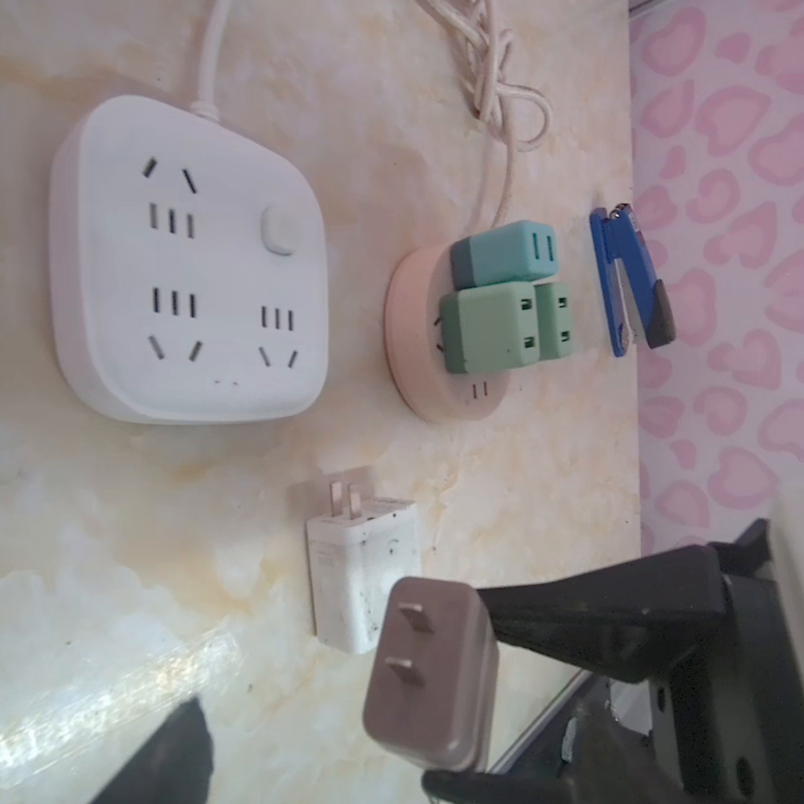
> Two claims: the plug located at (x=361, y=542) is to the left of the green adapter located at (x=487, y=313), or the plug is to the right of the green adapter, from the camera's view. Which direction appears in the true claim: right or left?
left
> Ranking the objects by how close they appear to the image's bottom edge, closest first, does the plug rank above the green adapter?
yes
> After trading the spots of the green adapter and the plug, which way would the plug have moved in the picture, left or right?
right
